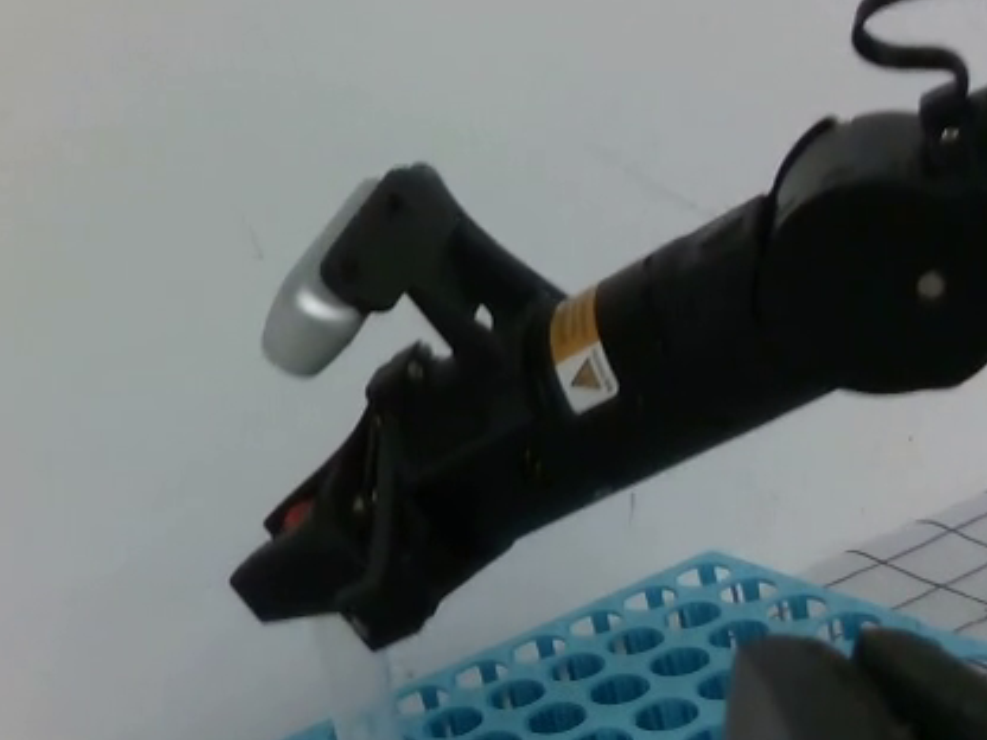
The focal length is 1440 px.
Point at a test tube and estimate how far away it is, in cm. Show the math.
Position in the image: (361, 693)
Edge pixels: (331, 704), (391, 691)
Size in pixels = √((391 - 331)² + (704 - 691)²) = 61 px
Real size ≈ 2.6 cm
Depth = focal length × real size / size in pixels = 1440 × 2.6 / 61 = 61.4 cm
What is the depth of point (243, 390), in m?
0.670
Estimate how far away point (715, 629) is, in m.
0.644
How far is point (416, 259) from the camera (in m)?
0.459
